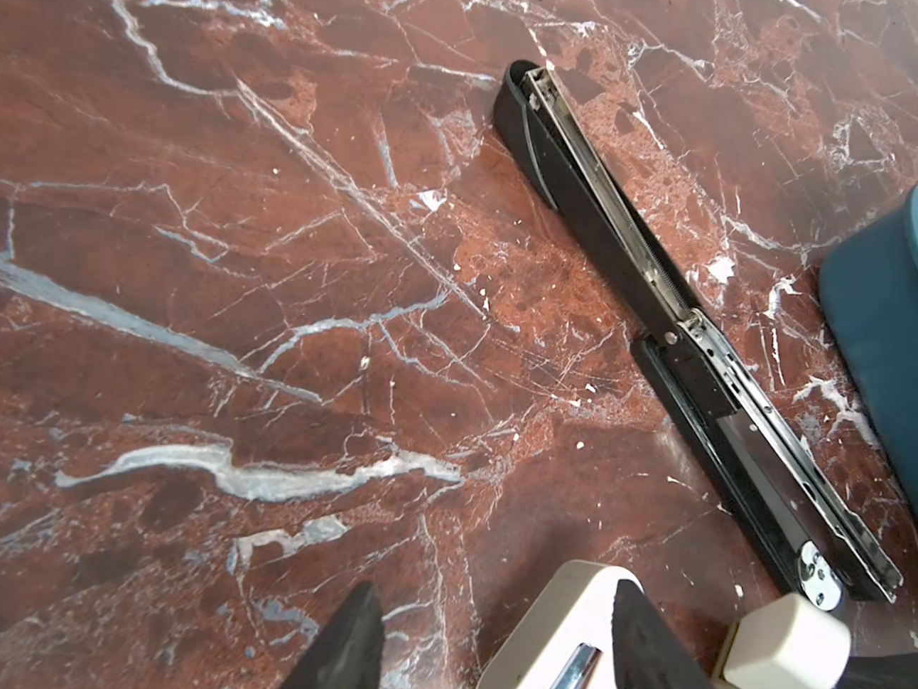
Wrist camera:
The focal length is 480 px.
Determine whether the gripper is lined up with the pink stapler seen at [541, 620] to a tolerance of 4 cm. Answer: no
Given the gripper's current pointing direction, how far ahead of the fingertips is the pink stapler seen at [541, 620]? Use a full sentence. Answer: Moving straight along its axis, the tool tip reaches the level of the pink stapler seen at [541, 620] after 4.9 cm.
